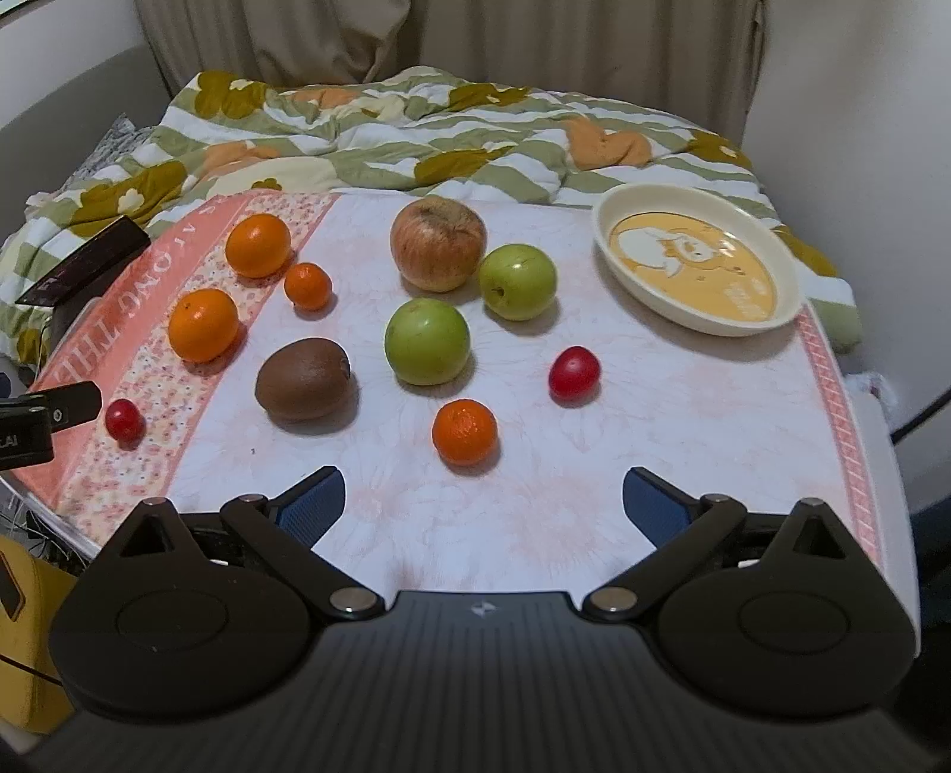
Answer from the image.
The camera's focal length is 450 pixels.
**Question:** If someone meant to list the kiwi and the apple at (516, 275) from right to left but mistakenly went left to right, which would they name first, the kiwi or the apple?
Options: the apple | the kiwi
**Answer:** the kiwi

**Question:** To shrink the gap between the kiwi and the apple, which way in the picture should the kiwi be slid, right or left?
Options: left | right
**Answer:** right

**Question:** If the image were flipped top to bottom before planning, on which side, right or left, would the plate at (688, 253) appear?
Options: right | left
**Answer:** right

